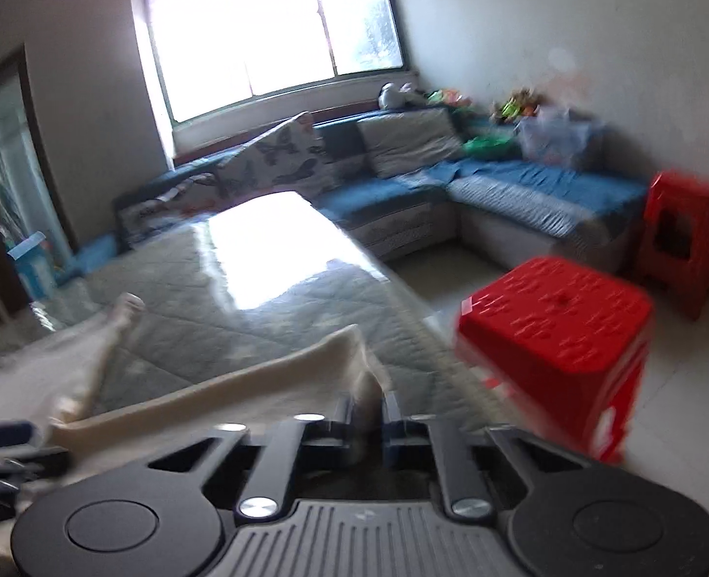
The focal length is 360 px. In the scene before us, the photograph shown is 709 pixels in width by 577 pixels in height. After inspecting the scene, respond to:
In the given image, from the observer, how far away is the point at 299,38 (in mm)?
2438

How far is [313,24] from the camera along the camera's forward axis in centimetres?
241.4

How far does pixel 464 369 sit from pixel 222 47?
3072 millimetres

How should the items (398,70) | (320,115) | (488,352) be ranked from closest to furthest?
(488,352) → (320,115) → (398,70)

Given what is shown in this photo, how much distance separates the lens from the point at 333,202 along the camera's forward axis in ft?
5.715

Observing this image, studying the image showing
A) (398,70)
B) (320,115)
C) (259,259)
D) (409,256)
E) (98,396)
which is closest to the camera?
(98,396)

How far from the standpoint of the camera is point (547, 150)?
153.6 cm

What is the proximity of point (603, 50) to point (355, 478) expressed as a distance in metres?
2.004

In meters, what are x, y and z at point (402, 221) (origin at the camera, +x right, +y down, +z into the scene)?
(0.220, -0.311, 1.642)

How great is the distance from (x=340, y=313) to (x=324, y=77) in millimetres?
2990

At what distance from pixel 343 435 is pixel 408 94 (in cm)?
247.4

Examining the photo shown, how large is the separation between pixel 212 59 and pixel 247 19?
1.433 ft

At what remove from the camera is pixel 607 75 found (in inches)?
47.67

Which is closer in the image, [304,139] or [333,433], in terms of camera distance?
[333,433]

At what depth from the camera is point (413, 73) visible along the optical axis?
2.756 m

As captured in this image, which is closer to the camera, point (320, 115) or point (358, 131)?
point (358, 131)

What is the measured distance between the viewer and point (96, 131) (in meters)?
1.627

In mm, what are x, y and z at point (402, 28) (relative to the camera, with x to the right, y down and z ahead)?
(397, -2302, 2573)

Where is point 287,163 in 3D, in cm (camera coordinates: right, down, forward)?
(-37.3, -69.3, 191.1)

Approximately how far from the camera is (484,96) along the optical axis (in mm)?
2145

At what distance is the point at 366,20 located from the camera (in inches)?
99.01

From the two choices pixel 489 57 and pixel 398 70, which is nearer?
pixel 489 57

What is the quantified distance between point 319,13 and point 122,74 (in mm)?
1688
